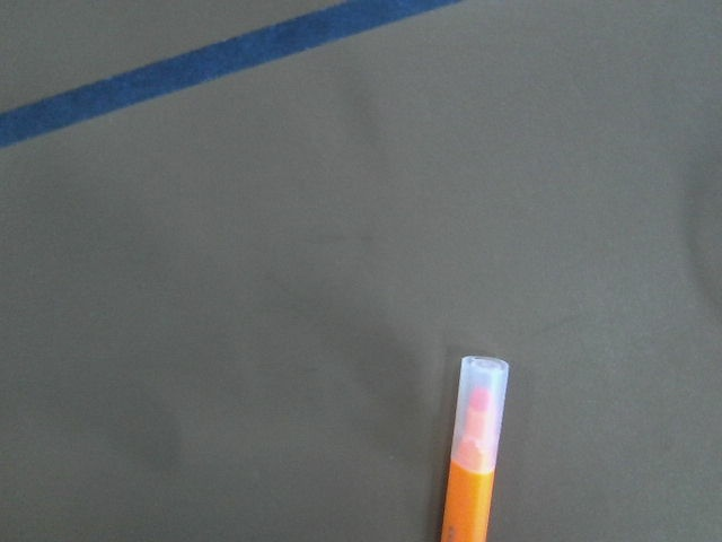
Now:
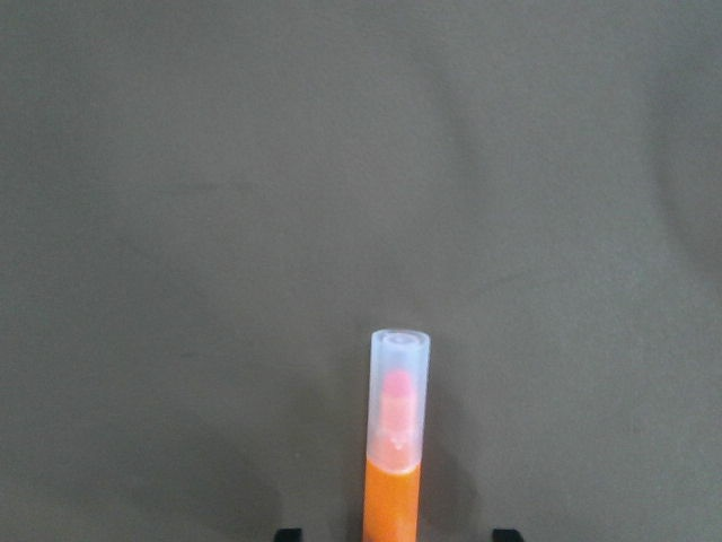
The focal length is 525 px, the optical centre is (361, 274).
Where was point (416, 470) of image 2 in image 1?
[492, 471]
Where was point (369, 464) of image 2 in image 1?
[453, 464]
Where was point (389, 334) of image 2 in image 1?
[476, 360]
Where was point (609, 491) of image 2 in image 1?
[644, 496]
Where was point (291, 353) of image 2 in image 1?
[393, 372]
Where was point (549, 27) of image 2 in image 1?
[610, 128]
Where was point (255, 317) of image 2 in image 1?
[367, 341]
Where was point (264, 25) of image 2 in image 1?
[392, 118]
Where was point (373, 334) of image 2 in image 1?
[463, 359]
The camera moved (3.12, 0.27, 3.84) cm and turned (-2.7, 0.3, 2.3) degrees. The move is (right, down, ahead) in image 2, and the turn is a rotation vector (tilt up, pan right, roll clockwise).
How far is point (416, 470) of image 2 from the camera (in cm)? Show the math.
In image 1: (492, 471)
Lens distortion: small
With the camera's turn undone = (492, 471) rotated by (2.7, -0.3, -2.3) degrees = (494, 438)
Shift in x = 494 - 416 = 78 px
Pixels from centre = 494 - 361 = 133 px
Depth = (focal length · move right - pixels from centre · move ahead) / shift = (525 · 3.12 - 133 · 3.84) / 78 = (1638 - 510.72) / 78 = 1127.28 / 78 = 14.5 cm
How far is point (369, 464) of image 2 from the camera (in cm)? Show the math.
In image 1: (453, 464)
Lens distortion: small
With the camera's turn undone = (453, 464) rotated by (2.7, -0.3, -2.3) degrees = (456, 433)
Shift in x = 456 - 369 = 87 px
Pixels from centre = 456 - 361 = 95 px
Depth = (focal length · move right - pixels from centre · move ahead) / shift = (525 · 3.12 - 95 · 3.84) / 87 = (1638 - 364.8) / 87 = 1273.2 / 87 = 14.6 cm
